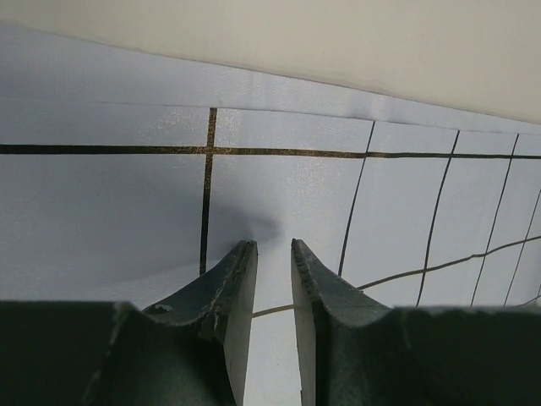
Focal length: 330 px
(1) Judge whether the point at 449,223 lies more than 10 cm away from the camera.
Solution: yes
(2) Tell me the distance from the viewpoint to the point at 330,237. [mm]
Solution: 180 mm
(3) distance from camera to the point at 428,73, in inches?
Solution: 7.2 in
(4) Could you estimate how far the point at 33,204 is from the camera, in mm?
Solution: 105 mm
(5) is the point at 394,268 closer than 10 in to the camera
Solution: yes
